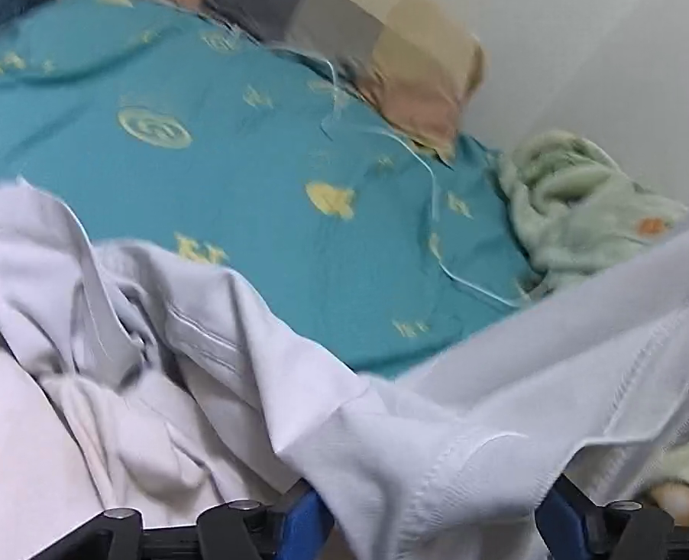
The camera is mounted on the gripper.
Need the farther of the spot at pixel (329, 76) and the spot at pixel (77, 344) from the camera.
spot at pixel (329, 76)

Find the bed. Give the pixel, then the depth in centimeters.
(202, 179), 50.5 centimetres

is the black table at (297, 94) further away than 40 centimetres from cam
no black table visible

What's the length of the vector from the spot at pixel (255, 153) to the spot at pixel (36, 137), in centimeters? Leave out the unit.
24.7

